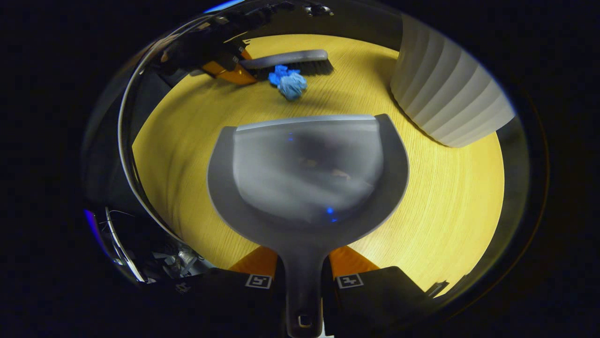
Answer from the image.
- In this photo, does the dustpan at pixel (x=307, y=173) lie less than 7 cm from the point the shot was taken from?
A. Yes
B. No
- B
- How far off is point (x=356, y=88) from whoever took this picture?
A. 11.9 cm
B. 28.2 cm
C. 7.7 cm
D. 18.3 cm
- D
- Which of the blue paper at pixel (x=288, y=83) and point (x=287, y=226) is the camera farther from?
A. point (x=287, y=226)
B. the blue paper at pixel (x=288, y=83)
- B
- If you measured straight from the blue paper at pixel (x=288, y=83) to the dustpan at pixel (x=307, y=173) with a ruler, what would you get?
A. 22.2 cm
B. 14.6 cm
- B
